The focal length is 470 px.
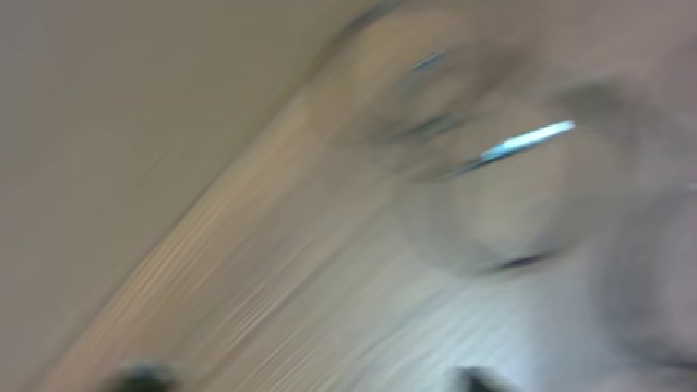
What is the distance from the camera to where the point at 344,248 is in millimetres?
420

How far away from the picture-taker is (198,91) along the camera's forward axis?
451 mm

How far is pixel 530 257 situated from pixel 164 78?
1.136 ft

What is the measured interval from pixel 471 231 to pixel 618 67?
168 mm

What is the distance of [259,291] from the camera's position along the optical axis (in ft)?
1.45

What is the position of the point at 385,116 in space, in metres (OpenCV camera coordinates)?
(0.034, -0.075, 0.452)

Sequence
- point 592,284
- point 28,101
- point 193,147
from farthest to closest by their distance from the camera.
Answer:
point 193,147 → point 28,101 → point 592,284

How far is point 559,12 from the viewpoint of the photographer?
0.41 metres

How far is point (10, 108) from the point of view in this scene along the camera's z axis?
35.3 centimetres

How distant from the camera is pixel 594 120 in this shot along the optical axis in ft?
1.21

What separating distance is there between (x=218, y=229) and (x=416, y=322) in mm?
237

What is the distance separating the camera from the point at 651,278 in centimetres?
31.7

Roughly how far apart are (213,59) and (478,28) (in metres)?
0.25

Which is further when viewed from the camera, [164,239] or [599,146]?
[164,239]

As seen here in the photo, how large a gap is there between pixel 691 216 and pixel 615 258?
5.3cm

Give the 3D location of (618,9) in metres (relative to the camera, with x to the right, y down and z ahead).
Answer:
(0.215, -0.149, 0.394)

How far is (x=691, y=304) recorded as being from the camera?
0.30 m

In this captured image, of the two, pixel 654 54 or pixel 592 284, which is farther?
pixel 654 54

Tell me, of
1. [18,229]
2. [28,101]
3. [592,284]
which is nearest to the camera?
[592,284]

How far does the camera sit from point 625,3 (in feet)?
1.29

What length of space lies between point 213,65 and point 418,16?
208 millimetres

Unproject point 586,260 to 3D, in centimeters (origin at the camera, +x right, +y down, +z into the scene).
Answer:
(16.6, 4.5, 33.6)
